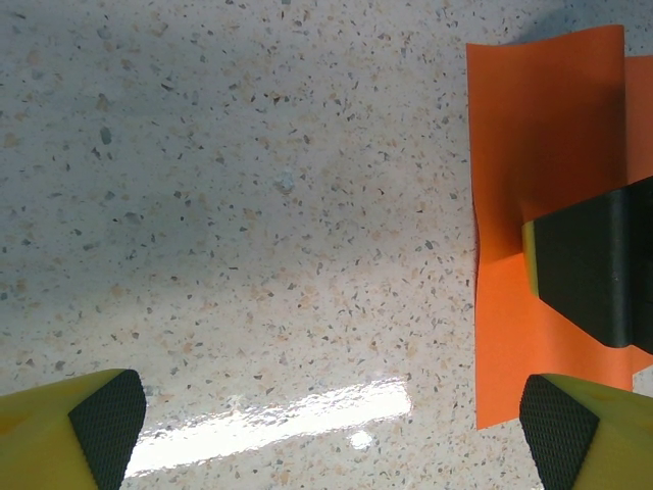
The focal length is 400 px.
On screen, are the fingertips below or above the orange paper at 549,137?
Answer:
below
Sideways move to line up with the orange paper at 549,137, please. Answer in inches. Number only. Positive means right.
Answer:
4.4
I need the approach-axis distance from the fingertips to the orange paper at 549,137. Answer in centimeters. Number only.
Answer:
14.3
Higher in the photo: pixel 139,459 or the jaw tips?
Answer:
the jaw tips
